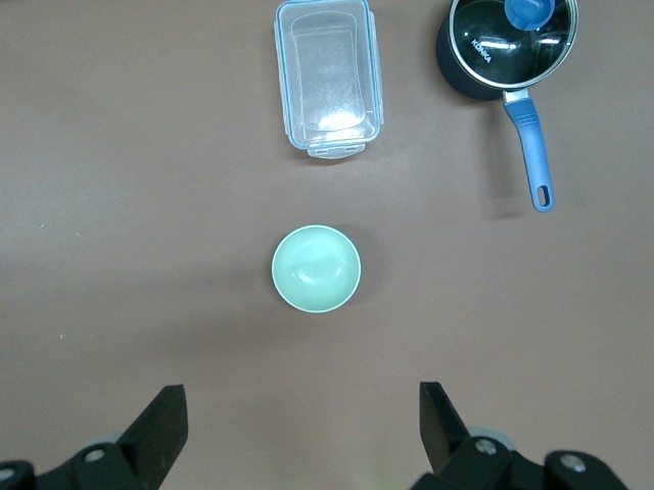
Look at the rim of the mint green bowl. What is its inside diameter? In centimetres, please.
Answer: About 13 centimetres.
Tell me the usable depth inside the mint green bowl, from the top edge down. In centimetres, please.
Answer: About 2 centimetres.
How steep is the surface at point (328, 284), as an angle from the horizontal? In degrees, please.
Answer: About 15 degrees.
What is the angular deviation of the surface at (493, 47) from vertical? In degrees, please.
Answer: About 84 degrees.
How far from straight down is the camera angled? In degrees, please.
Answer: About 6 degrees.
